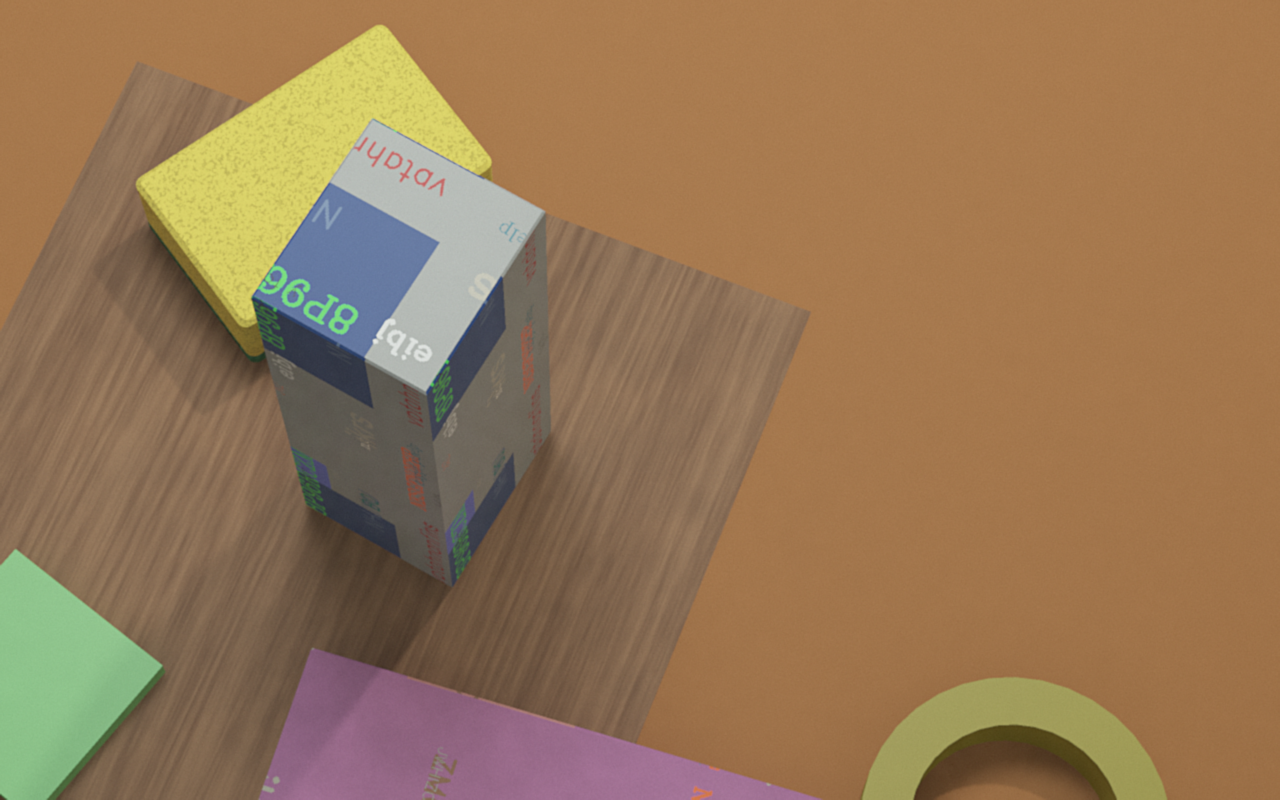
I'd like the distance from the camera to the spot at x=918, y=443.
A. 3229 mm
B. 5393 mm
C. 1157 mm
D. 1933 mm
C
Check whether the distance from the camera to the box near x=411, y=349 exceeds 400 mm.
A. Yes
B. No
A
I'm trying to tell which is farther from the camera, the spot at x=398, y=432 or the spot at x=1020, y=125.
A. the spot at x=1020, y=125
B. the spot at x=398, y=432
A
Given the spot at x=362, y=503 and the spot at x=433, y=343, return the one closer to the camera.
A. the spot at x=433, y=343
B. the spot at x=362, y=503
A
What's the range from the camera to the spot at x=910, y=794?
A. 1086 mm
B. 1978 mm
A
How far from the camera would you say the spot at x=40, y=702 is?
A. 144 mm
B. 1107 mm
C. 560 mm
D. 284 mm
B
